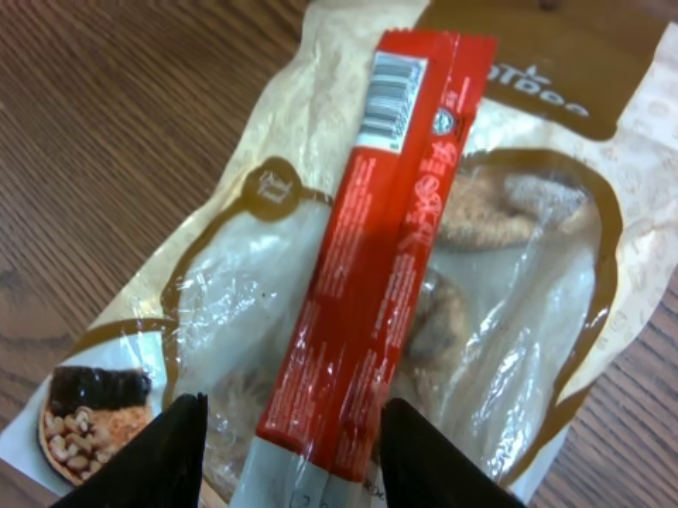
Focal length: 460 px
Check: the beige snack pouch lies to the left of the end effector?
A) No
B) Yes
A) No
